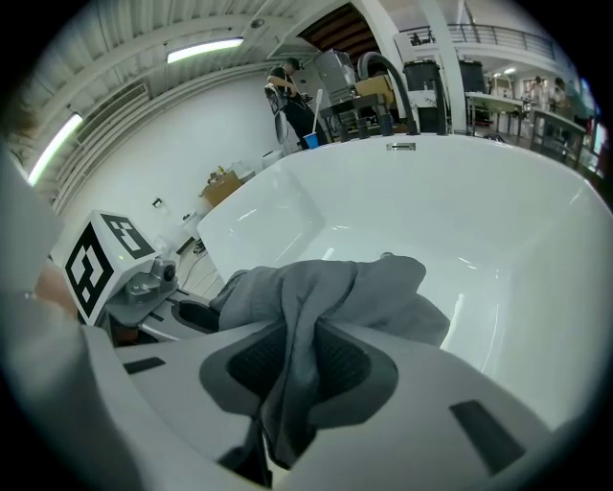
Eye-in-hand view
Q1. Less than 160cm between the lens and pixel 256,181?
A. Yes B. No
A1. A

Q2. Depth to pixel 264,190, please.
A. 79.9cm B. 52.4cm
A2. A

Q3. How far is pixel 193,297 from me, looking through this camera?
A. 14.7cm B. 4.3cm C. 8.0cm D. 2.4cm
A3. A

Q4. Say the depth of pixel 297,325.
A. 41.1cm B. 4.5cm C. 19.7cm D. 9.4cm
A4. D

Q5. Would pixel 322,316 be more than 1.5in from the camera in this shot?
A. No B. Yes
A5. B

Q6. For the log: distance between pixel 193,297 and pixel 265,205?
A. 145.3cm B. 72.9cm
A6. B

